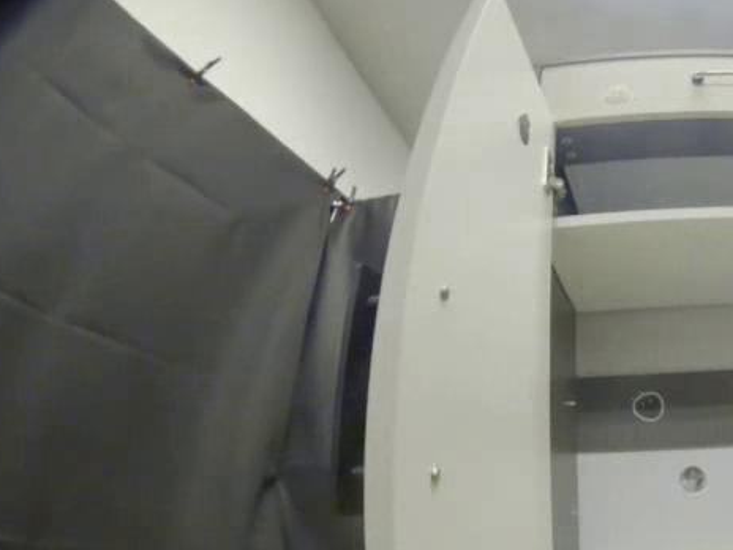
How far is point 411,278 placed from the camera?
228 millimetres

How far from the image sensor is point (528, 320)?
0.39 meters

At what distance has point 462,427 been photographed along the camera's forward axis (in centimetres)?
24.7

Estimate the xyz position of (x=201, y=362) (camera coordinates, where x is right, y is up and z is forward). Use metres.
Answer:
(-0.362, -0.176, 1.032)

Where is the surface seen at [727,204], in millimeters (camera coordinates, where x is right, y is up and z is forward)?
(511, 150, 612)

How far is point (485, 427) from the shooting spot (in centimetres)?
27.5

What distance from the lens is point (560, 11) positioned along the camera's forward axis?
71.04 inches

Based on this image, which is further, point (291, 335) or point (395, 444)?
point (291, 335)

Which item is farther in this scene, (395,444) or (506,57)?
(506,57)

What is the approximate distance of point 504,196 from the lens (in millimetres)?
369

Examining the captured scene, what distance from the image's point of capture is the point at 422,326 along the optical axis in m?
0.23

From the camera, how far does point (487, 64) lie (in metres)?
0.36

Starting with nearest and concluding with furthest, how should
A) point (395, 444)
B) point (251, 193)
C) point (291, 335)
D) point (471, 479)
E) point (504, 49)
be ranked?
1. point (395, 444)
2. point (471, 479)
3. point (504, 49)
4. point (291, 335)
5. point (251, 193)

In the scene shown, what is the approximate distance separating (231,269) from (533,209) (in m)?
0.87

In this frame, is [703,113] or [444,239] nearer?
[444,239]

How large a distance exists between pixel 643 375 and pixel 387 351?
477 mm

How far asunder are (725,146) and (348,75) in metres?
2.26

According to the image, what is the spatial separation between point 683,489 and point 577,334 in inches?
10.67

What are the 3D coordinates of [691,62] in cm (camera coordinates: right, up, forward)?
(38.4, 36.7, 54.9)

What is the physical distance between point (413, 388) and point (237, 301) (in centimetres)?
94.4

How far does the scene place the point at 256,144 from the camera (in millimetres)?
1366

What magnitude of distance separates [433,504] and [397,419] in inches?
2.06

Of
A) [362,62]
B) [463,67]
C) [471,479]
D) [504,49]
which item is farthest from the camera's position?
[362,62]
